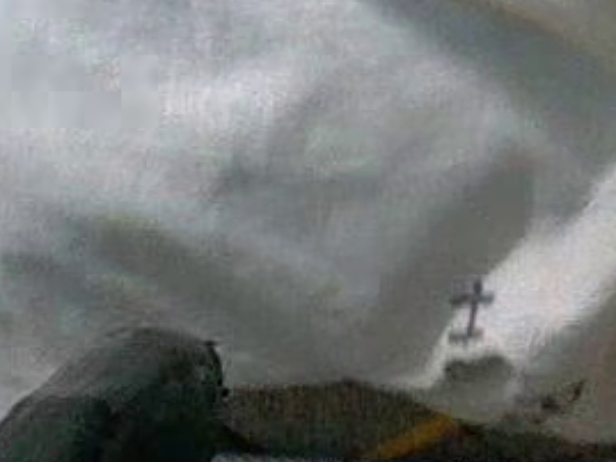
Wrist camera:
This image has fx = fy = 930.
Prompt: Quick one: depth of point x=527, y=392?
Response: 25.3 cm

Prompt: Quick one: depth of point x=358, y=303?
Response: 25.6 cm

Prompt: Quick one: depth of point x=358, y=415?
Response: 34.1 cm

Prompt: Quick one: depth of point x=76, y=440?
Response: 7.2 cm

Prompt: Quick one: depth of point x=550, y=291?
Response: 24.1 cm

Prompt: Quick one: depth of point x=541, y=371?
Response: 24.8 cm

